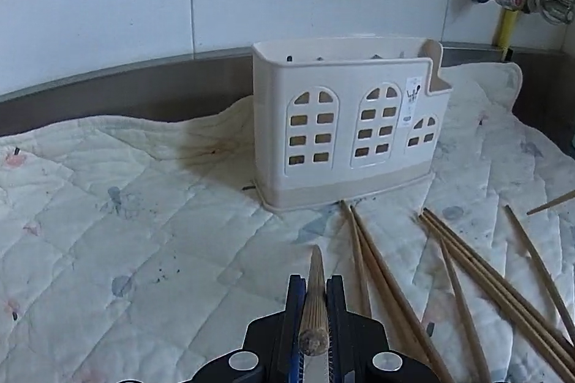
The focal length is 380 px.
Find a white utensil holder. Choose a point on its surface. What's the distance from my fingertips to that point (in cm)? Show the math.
Where the fingertips would meet: at (317, 289), depth ≈ 13.1 cm
White utensil holder: at (346, 114), depth ≈ 31.1 cm
Forward = object depth - fingertip depth = 31.1 - 13.1 = 18.0 cm
Right of the fingertips ≈ 2.4 cm
Down from the fingertips ≈ -9.9 cm
Total distance = √(forward² + right² + down²) = √(18.0² + 2.4² + (-9.9)²) = 20.7 cm
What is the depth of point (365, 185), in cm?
37.0
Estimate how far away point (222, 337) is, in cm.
24.0
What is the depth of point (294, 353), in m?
0.084
